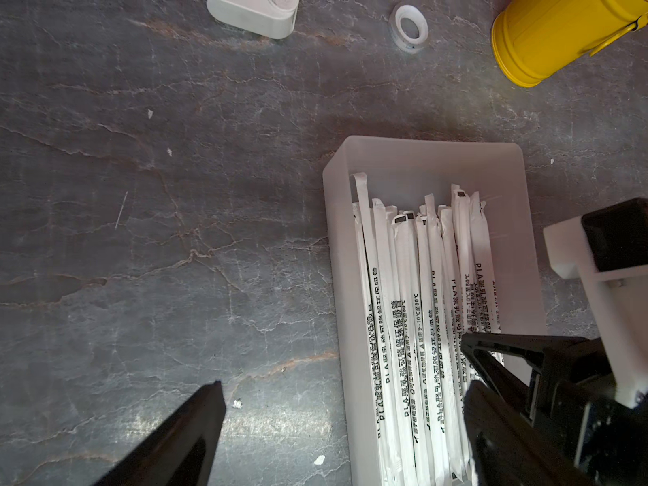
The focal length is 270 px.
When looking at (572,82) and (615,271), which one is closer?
(615,271)

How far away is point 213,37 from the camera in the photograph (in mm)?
229

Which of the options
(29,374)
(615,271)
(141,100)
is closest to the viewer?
(615,271)

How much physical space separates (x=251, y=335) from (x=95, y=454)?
0.113 m

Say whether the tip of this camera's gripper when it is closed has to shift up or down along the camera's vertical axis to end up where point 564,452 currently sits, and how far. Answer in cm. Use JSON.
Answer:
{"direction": "down", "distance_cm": 4.9}

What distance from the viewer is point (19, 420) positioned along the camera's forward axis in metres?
0.179

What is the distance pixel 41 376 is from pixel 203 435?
0.566 ft

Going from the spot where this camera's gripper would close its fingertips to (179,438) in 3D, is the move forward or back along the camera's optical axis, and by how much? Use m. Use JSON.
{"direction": "back", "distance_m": 0.021}

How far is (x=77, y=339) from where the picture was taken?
0.190m

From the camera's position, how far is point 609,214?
13.1 centimetres

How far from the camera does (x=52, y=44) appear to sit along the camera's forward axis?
201mm

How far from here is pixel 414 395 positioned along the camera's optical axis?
0.234m

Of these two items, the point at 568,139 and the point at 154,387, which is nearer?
the point at 154,387

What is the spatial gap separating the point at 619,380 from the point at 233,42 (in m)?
0.329

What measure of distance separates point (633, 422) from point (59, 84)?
15.24 inches

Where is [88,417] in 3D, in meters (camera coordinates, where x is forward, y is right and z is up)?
(0.187, -0.152, -0.106)

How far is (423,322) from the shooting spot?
0.244 m

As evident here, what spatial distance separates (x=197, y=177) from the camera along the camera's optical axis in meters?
0.217

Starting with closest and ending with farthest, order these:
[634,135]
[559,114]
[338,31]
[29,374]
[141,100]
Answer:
[29,374]
[141,100]
[338,31]
[559,114]
[634,135]

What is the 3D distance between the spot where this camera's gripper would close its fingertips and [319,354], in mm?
139

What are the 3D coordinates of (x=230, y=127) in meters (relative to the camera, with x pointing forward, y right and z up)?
(0.227, -0.075, 0.088)

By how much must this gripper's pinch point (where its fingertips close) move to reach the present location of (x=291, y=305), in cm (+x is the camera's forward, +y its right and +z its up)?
(13.1, -3.2, 0.2)

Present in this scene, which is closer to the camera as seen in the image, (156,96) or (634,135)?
(156,96)

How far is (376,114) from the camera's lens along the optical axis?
0.263 metres

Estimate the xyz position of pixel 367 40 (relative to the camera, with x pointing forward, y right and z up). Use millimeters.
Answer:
(267, 44, 189)

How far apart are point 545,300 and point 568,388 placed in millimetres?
216

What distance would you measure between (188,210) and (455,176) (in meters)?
0.242
